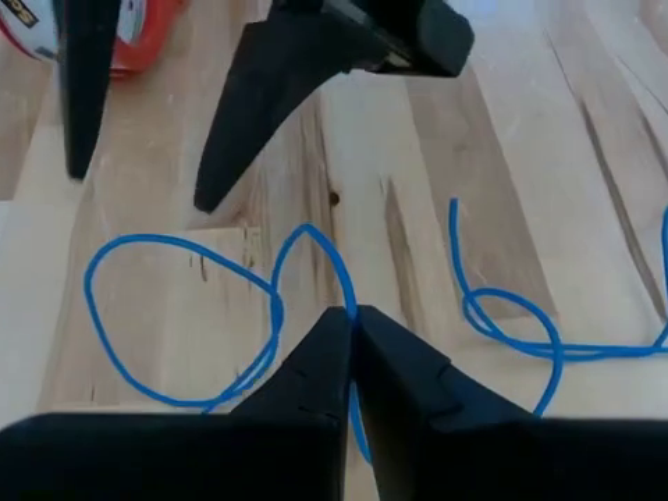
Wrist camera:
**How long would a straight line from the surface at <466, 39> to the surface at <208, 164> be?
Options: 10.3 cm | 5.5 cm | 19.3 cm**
10.3 cm

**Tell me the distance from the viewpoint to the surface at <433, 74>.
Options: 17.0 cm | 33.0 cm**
17.0 cm

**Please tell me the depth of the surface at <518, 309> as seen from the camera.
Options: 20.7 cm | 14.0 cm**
20.7 cm

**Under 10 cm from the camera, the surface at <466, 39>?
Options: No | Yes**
No

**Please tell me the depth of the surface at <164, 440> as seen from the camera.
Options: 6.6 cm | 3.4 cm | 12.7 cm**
3.4 cm

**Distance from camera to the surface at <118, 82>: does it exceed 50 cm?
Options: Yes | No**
No

